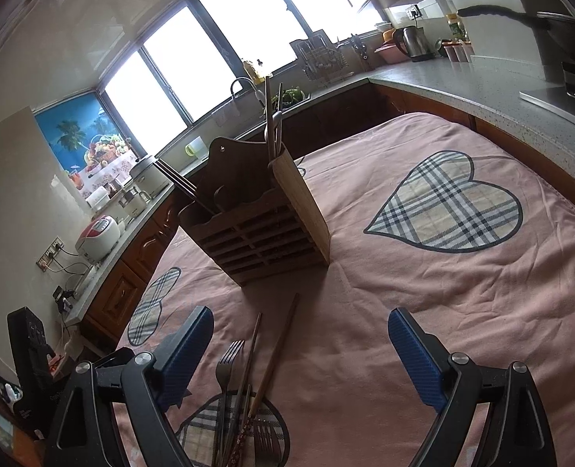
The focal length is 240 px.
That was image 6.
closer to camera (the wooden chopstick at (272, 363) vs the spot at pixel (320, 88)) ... wooden chopstick at (272, 363)
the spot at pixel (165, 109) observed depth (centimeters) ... 194.4
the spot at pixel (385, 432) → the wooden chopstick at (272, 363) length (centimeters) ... 13.0
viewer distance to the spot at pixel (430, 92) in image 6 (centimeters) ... 45.7
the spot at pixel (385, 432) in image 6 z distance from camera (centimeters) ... 11.9
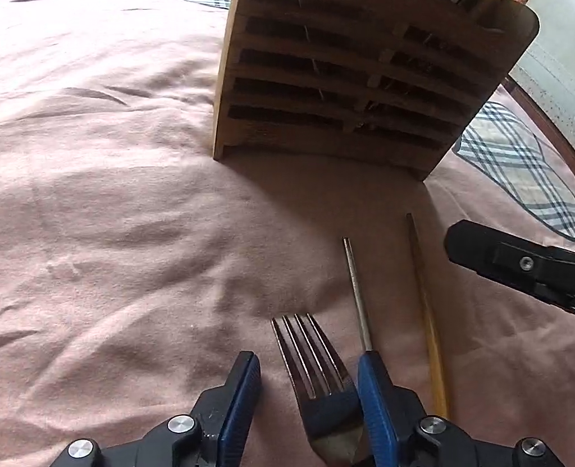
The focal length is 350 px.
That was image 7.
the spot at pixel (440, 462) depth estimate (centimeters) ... 5.7
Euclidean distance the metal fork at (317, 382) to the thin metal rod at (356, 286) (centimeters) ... 4.8
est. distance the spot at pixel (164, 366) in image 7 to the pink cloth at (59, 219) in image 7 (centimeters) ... 8.3
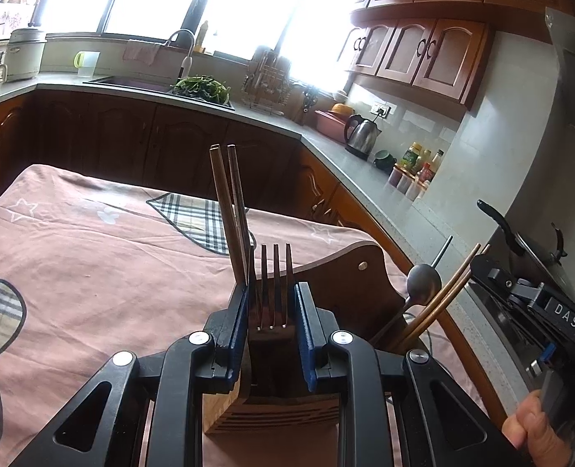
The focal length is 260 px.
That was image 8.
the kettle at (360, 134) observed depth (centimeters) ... 134.4
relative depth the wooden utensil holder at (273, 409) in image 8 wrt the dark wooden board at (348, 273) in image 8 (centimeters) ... -3.5
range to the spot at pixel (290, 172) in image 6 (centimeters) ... 26.0
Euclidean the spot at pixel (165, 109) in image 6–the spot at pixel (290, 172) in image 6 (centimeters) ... 238.0
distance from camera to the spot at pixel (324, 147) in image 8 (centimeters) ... 116.0
